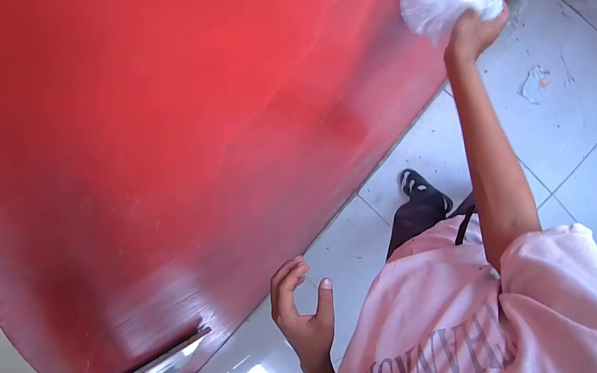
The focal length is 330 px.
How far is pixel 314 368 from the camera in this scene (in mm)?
372

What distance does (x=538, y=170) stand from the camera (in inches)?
37.99

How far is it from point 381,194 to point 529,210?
1101 mm

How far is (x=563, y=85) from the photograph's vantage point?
2.731 feet

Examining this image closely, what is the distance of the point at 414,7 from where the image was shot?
1.113 ft

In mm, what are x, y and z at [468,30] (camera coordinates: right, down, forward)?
(215, -200, 345)

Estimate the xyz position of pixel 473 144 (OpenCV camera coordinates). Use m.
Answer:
(0.209, -0.050, 0.352)

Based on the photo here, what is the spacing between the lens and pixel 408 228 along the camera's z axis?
2.436 feet

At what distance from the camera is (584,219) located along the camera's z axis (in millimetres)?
909

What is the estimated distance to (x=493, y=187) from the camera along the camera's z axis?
12.72 inches

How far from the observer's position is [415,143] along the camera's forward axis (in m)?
1.230

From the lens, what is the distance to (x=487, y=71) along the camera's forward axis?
3.255 feet

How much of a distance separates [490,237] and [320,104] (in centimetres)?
32.4

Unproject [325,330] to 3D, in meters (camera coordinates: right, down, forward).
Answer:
(0.029, 0.172, 0.363)

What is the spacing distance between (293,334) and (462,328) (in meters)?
0.201
